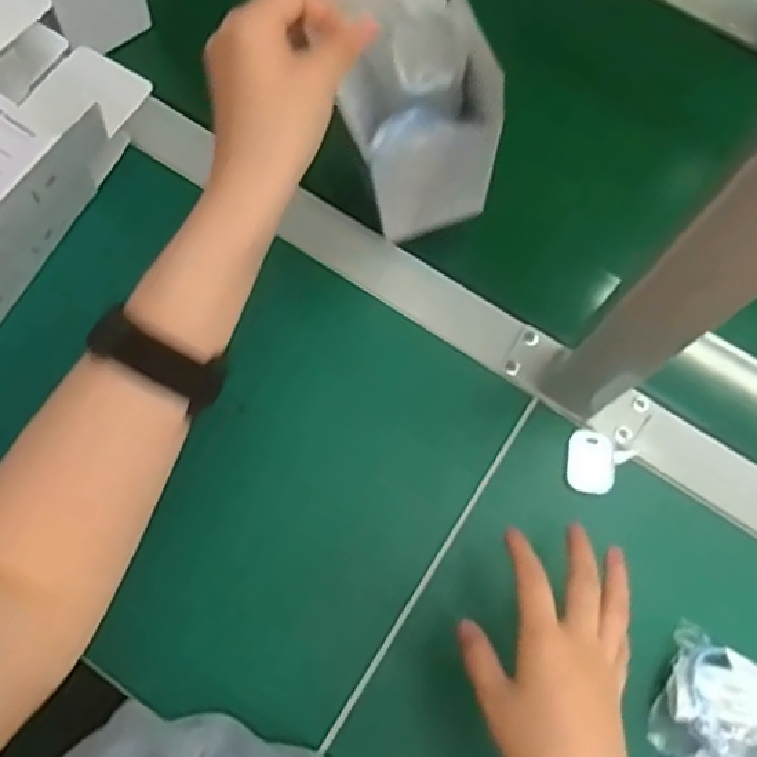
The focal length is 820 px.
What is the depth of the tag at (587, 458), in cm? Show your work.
Endpoints: (590, 429), (590, 495)
Physical size: about 4.4 cm
Size in pixels = 495 - 429 = 66 px
Distance = focal length * physical size / size in pixels = 820 * 4.4 / 66 = 54.7 cm
